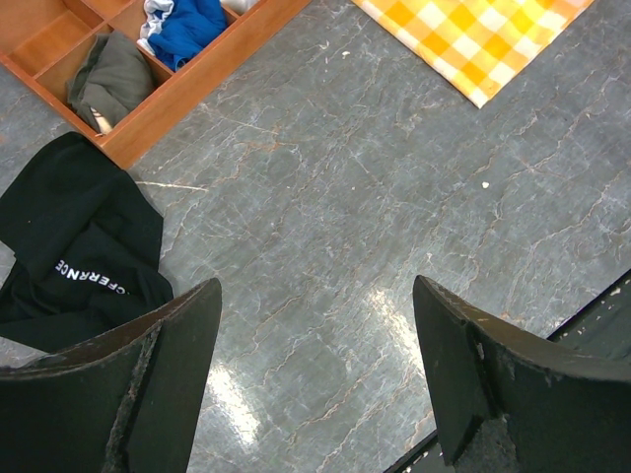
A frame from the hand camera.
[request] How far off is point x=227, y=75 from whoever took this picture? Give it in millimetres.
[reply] Approx. 392 millimetres
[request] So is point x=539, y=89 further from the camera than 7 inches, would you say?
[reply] Yes
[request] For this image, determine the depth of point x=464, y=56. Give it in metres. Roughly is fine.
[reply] Approx. 0.42 metres
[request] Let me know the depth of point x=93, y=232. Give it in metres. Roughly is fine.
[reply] Approx. 0.31 metres
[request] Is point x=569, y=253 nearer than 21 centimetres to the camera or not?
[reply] No
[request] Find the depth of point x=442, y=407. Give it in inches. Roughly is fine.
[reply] Approx. 4 inches
